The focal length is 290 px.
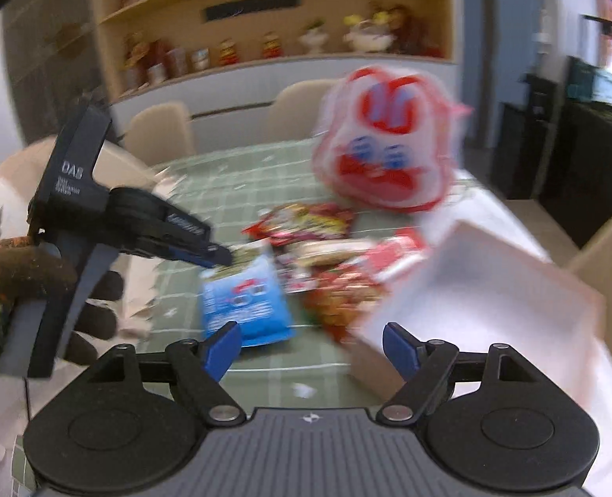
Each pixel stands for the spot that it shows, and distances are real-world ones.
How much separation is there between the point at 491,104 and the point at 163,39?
2.812 metres

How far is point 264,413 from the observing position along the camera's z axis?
5.6 cm

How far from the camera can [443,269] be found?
1.023 feet

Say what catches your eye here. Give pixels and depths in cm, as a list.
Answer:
- rabbit-face bag (386, 145): 36.3 cm
- pink open box (485, 290): 28.9 cm
- blue-and-white packet (244, 302): 27.5 cm

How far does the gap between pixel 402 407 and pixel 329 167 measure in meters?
0.395

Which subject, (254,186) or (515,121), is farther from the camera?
(515,121)

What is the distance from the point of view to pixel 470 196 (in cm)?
43.7

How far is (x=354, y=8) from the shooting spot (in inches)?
42.58

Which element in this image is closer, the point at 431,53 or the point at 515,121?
the point at 431,53

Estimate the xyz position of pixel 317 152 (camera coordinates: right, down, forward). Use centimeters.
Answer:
(1.8, -14.6, 43.1)

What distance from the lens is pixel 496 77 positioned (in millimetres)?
2025

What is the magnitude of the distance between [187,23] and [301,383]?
167.7 cm

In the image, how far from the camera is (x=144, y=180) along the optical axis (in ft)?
1.778

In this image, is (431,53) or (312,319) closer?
(312,319)

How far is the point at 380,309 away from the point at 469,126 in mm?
3265

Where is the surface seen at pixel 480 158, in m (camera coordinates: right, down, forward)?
(1.662, -0.879, 2.357)

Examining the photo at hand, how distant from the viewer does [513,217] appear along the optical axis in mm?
1715

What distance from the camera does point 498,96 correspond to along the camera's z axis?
2.091 meters
